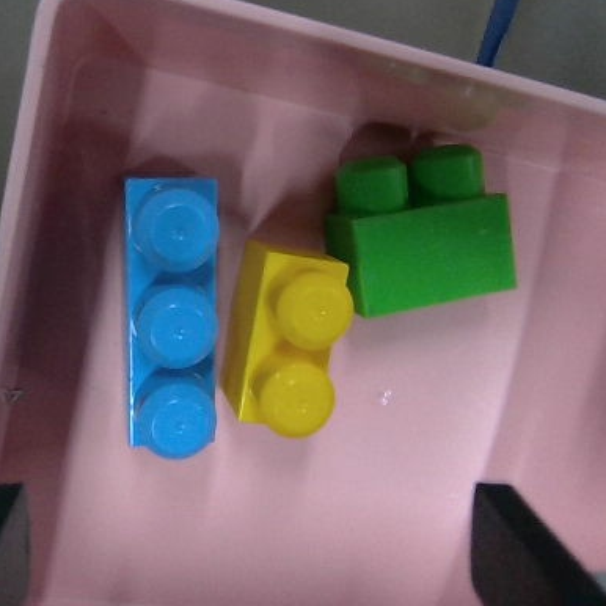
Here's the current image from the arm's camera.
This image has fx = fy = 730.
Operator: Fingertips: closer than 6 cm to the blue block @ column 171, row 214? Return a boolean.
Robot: False
